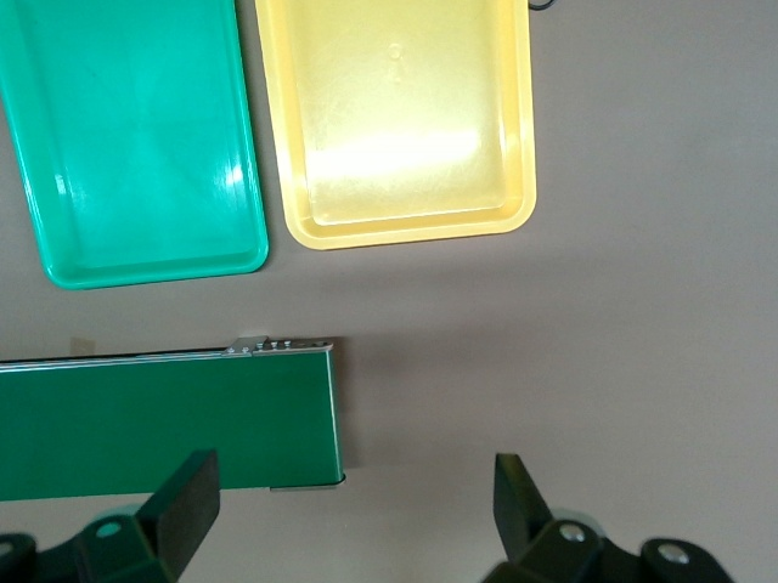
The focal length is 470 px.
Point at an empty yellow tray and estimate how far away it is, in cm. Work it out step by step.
Position in the image: (395, 115)
Opposite edges: (272, 126), (533, 113)
Size in pixels = sqrt((533 - 272)^2 + (126 - 113)^2) = 261 px
Real size: about 26.7 cm
Depth = focal length * real size / size in pixels = 470 * 26.7 / 261 = 48.1 cm
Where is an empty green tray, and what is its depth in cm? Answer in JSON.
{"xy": [134, 134], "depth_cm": 51.0}
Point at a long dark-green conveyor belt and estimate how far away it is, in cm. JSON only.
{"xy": [165, 419], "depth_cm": 49.6}
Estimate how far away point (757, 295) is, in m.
0.53
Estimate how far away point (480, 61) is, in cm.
49.0
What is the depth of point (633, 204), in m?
0.52
